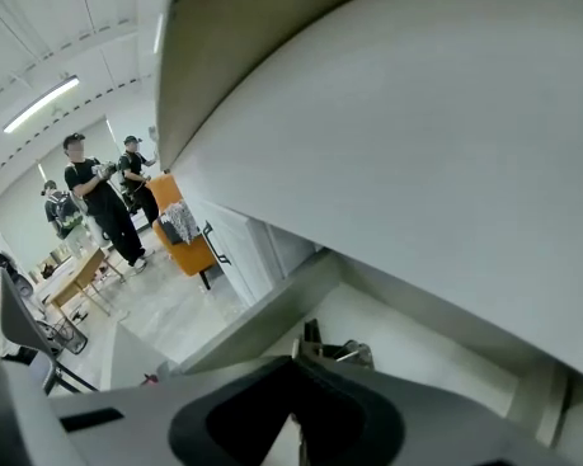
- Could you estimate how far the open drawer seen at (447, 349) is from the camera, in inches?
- Approximately 5.0 in.
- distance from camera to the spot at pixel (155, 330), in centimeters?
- That's 94.7 cm.
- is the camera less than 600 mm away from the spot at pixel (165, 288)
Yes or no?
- No
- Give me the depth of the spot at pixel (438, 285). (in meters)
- The camera is 0.052 m from the spot at pixel (438, 285).
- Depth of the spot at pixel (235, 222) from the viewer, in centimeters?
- 21.6 cm from the camera.
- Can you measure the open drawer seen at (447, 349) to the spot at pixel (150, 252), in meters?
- My estimate is 2.731 m.
